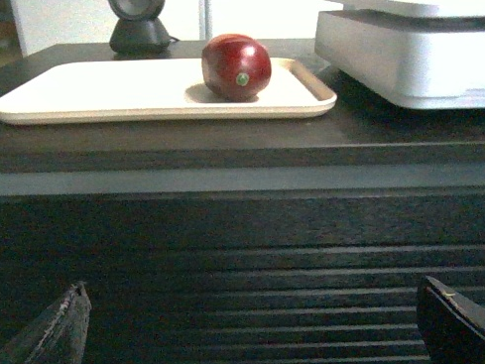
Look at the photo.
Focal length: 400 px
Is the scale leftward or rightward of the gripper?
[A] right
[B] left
[A] right
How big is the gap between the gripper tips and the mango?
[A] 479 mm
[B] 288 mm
[B] 288 mm
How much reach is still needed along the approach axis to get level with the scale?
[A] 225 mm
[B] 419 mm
[A] 225 mm
